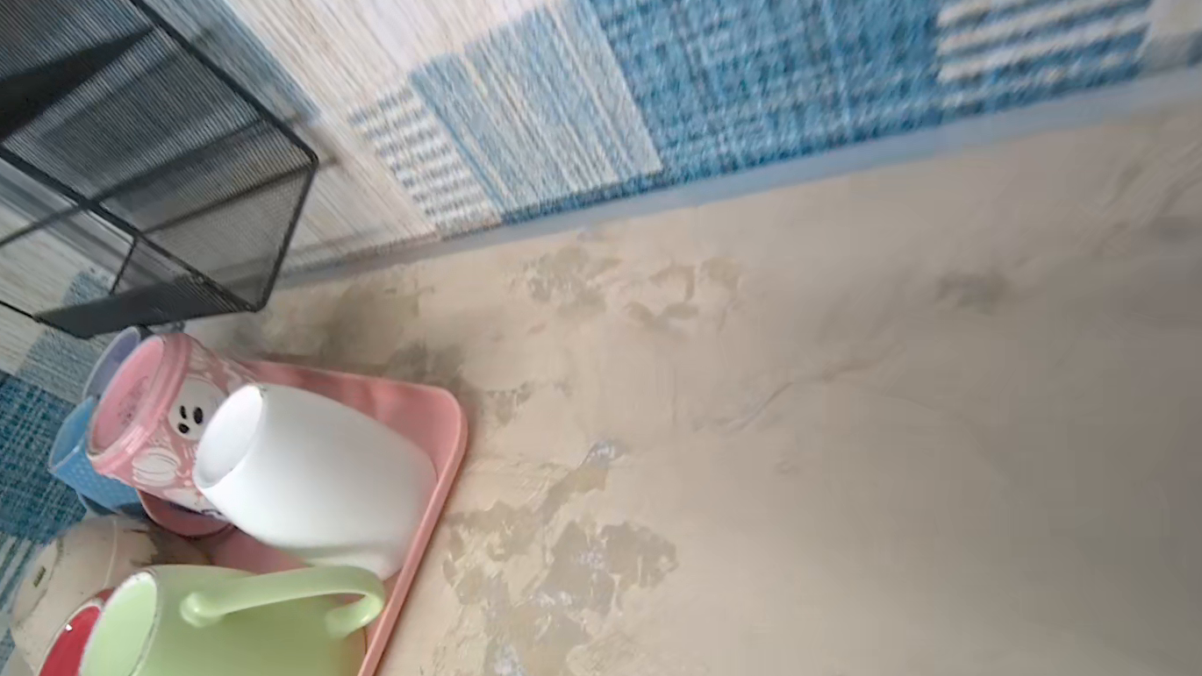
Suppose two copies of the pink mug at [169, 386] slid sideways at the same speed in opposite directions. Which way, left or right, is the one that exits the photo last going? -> Right.
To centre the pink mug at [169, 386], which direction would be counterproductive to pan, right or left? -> Right.
